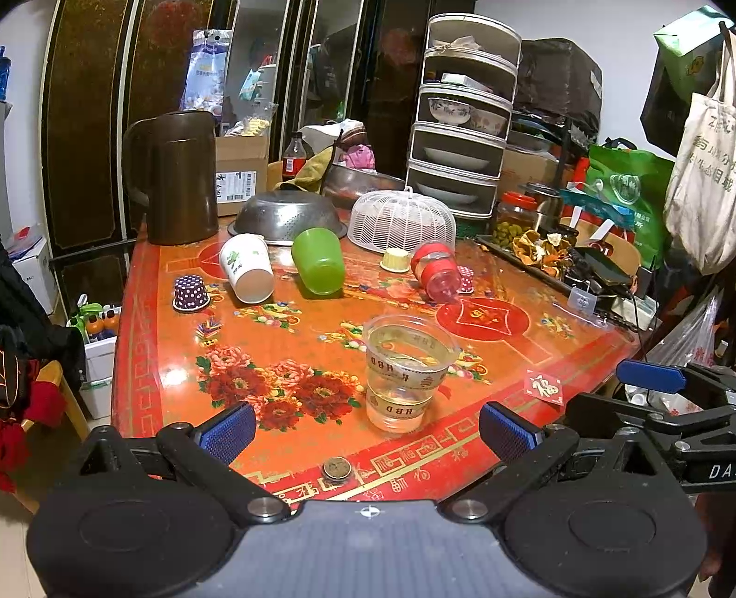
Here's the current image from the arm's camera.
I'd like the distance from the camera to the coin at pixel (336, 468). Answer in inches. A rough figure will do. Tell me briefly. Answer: Approximately 9 inches.
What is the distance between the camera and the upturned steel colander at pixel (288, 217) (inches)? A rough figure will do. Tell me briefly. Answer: It's about 24 inches away.
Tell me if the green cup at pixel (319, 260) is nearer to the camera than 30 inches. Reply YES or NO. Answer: YES
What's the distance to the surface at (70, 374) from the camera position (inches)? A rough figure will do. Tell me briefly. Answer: Estimated at 28 inches.
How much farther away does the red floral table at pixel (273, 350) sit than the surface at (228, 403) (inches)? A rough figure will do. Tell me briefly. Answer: I'd say 3 inches.
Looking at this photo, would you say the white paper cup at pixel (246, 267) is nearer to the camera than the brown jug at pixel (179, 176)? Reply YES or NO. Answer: YES
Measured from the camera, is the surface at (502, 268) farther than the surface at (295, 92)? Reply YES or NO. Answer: NO
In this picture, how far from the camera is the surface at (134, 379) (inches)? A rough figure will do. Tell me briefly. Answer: About 11 inches from the camera.
